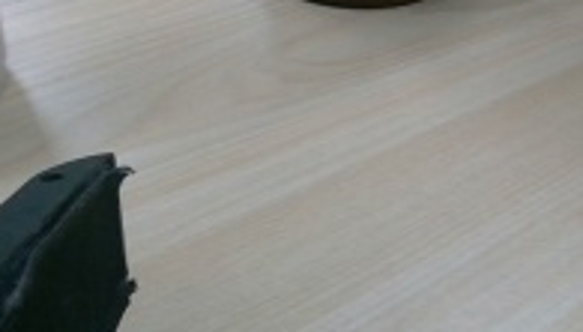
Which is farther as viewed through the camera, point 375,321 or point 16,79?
point 16,79

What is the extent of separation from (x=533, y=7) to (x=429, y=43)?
64mm

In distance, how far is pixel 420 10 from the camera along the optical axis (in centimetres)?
29.2

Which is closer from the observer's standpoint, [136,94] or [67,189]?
[67,189]

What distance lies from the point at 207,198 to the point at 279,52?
0.284 feet

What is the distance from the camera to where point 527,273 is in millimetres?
179

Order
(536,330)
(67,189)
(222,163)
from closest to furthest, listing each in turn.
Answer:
(67,189), (536,330), (222,163)

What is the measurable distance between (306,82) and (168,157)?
0.207 feet

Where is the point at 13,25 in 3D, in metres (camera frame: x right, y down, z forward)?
(-0.119, -0.061, 0.280)

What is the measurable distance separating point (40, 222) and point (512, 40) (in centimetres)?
24.0

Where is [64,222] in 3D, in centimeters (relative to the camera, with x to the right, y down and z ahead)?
(-2.7, 0.7, 8.0)

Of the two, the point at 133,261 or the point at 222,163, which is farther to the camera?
the point at 222,163

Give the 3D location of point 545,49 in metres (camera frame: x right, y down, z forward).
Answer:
(0.108, -0.049, 0.268)

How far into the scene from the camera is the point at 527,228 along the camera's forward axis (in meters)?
0.192

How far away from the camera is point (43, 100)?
0.792 ft

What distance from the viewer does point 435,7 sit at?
293mm

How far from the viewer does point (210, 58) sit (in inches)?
10.30

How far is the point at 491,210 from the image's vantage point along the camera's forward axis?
0.649 feet

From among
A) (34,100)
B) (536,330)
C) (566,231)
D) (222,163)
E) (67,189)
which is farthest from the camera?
(34,100)

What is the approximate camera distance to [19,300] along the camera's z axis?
0.227 ft

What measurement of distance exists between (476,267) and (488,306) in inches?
0.52

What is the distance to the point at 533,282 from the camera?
0.583ft
